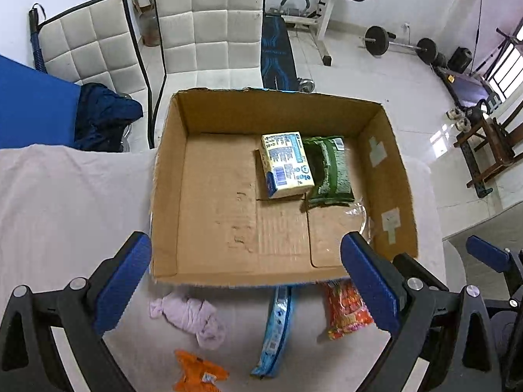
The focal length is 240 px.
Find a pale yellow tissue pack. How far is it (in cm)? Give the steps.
Location: (286, 164)
Edges: (279, 132), (292, 195)
Span in the image = √((292 − 279)² + (195 − 132)²) = 64 px
Physical span ≈ 9.8 cm
Distance = focal length × physical span ÷ span in the image = 240 × 9.8 ÷ 64 = 36.8 cm
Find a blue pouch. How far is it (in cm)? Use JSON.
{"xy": [276, 331], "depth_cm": 26.7}
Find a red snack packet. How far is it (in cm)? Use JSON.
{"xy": [346, 308], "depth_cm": 26.6}
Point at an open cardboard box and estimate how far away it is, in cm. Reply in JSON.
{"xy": [170, 180], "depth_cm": 30.3}
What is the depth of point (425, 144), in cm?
135.0
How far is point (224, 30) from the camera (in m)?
0.767
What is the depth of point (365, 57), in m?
1.734
